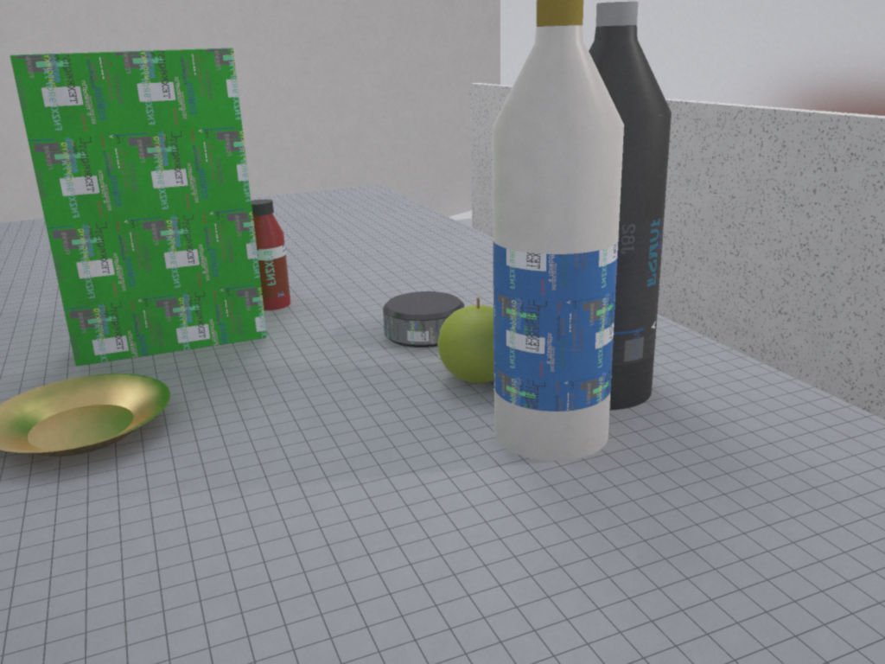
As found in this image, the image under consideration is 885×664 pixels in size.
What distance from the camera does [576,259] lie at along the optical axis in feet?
1.68

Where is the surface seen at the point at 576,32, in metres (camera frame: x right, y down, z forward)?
(0.085, -0.190, 0.493)

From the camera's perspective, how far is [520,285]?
0.53 meters

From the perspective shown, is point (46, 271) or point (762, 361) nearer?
point (762, 361)

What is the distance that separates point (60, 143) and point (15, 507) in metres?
0.34

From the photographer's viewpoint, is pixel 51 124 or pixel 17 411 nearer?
pixel 17 411

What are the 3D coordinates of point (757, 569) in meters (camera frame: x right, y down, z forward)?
(0.180, 0.136, 0.445)

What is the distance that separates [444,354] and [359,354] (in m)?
0.13

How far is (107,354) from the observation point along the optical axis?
769mm

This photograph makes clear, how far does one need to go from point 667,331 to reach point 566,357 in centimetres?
30.6

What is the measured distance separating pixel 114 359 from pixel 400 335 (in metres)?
0.28

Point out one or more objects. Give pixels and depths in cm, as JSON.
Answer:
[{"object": "bottle", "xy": [555, 245], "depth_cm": 51.0}]

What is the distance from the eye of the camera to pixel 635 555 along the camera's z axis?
1.510ft

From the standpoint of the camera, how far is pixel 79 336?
75.5 cm

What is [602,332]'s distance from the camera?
54.3cm

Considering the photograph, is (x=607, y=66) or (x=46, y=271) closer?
(x=607, y=66)

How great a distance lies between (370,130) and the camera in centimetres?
497.3

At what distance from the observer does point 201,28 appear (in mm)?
3947
